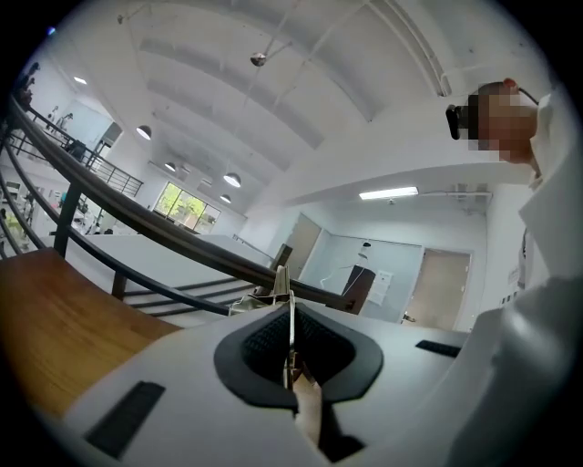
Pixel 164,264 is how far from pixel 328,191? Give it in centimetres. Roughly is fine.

250 centimetres

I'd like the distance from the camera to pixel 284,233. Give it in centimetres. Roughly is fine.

351 centimetres

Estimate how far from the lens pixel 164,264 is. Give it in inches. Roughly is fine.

56 inches

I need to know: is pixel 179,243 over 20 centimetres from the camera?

yes

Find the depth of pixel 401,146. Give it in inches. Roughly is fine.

42 inches

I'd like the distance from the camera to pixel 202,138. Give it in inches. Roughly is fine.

157 inches

